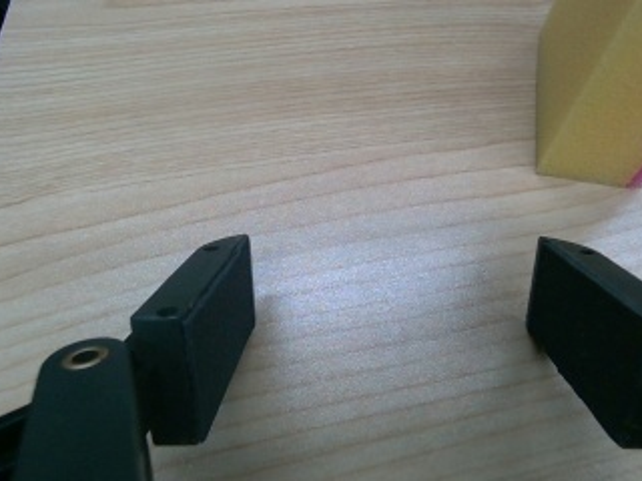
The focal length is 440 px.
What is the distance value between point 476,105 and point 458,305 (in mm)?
72

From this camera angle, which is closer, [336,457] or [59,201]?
[336,457]

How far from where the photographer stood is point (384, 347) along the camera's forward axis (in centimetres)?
10.3

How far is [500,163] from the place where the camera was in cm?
12.8

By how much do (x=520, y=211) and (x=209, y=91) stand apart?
0.349ft

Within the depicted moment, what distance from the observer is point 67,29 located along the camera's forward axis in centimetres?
16.9

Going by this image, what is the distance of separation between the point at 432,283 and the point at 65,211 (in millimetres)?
103

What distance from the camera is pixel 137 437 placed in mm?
49

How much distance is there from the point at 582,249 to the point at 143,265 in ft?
0.340

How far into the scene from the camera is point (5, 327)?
111 millimetres

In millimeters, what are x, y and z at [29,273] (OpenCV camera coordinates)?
(-75, 9, 118)

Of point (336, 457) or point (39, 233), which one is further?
point (39, 233)

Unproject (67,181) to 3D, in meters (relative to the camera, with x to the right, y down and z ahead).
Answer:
(-0.074, -0.017, 0.132)

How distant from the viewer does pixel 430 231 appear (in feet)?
0.385

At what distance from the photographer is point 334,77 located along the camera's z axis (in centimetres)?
14.9

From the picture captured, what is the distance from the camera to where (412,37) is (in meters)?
0.158

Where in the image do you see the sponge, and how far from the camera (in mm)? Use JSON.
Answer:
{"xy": [628, 91], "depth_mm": 96}
